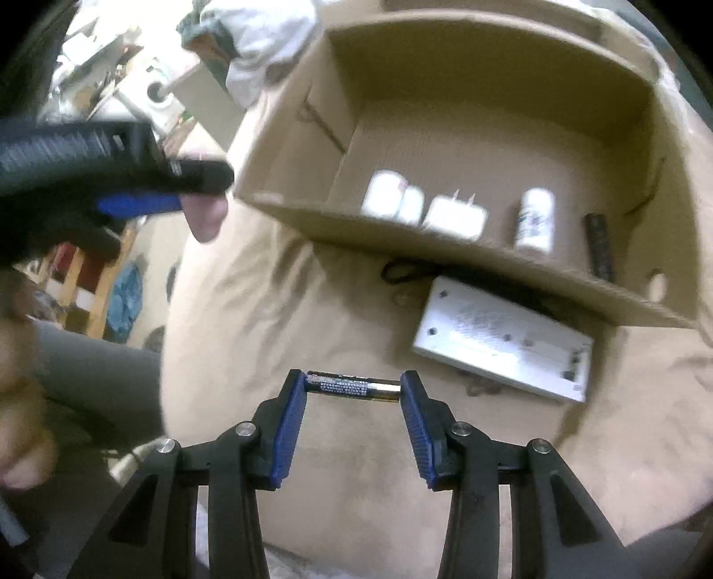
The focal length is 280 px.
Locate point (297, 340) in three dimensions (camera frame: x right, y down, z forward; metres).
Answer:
(-0.044, 0.025, 0.206)

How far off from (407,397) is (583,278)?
91 mm

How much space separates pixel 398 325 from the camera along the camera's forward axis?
189 mm

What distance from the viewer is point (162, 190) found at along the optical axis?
8.4cm

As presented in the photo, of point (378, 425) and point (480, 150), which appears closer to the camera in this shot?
point (378, 425)

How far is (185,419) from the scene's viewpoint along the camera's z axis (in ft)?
0.707

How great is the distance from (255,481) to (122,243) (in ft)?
4.865

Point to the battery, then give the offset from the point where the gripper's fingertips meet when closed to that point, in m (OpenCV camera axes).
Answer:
(352, 386), offset (-0.002, -0.003, -0.014)

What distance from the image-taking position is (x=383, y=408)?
0.573 ft

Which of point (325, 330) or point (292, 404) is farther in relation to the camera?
point (325, 330)

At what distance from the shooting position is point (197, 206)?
0.118 meters

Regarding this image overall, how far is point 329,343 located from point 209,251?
0.183 meters

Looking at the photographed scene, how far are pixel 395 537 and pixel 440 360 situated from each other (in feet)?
0.437

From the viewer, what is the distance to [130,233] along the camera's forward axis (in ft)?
3.309

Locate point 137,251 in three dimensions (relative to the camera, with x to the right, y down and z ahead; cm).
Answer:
(-125.6, -33.0, 119.0)

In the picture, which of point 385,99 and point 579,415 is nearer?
point 579,415

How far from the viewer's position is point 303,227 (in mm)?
190

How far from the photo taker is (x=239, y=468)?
58 mm
